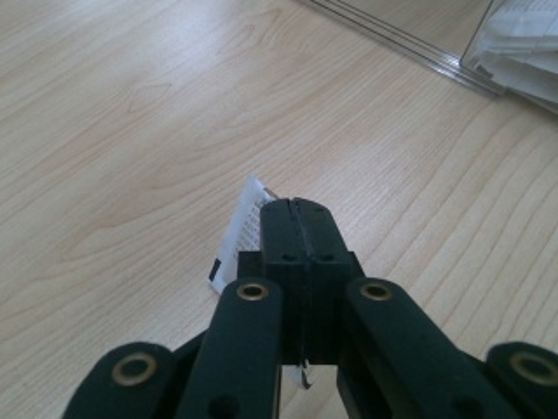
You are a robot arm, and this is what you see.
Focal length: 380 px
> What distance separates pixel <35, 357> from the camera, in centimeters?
14.5 cm
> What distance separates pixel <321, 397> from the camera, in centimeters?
13.7 cm
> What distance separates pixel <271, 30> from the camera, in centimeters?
25.0 cm
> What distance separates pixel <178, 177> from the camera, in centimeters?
19.0 cm
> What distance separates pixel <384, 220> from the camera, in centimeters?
18.1 cm
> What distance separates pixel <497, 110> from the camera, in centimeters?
21.8 cm
